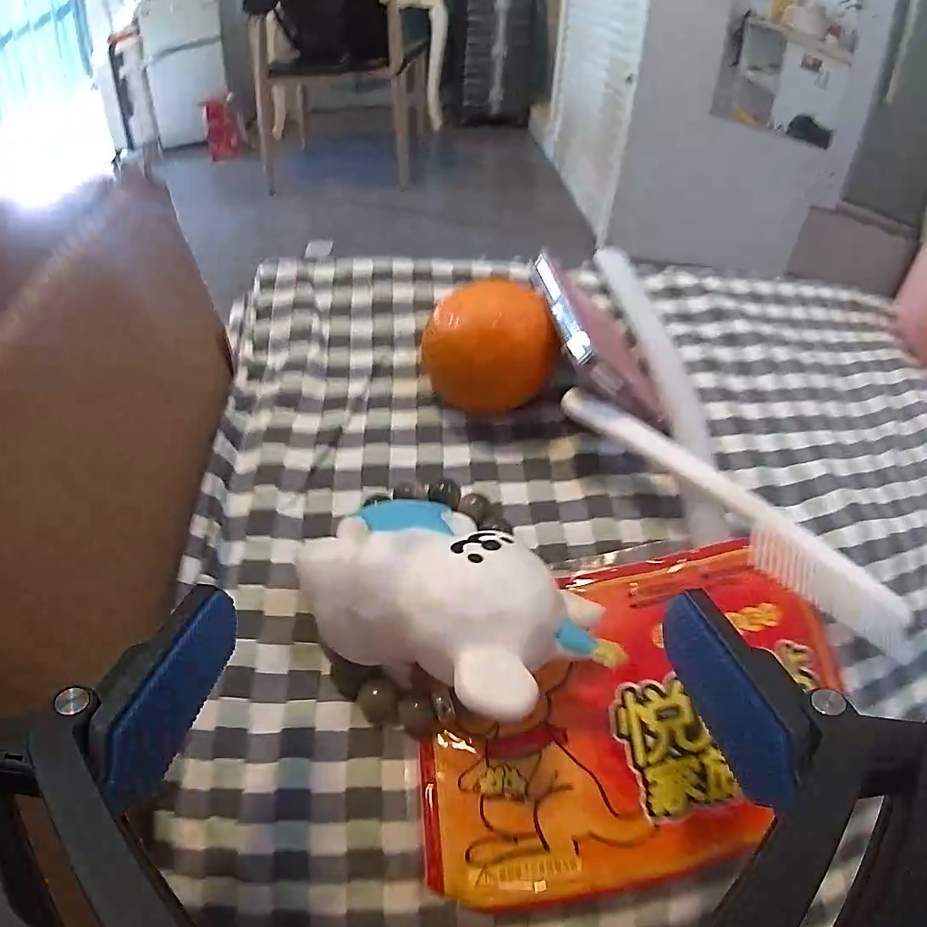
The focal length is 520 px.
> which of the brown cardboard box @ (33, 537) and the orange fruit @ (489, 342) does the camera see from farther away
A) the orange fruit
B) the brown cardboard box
A)
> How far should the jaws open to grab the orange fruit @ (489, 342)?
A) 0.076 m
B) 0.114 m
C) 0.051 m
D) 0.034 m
C)
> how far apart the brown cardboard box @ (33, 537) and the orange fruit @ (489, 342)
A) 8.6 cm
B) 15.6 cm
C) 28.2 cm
B)
